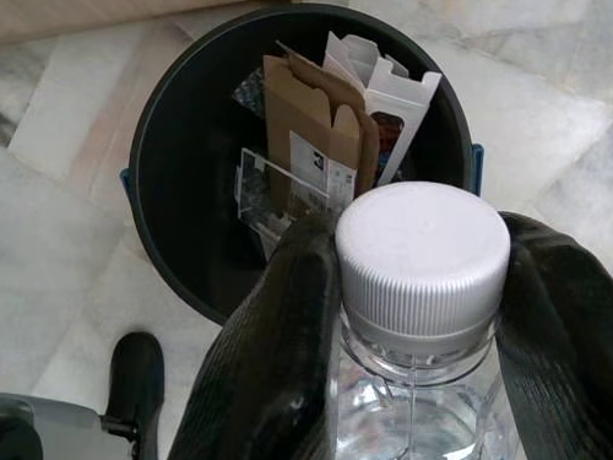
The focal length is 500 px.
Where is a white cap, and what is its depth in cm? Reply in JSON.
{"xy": [424, 247], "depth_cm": 7.9}
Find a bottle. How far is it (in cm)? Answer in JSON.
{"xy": [427, 425], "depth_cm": 9.9}
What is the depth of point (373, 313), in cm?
7.8
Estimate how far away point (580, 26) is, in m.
0.72
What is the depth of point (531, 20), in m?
0.72
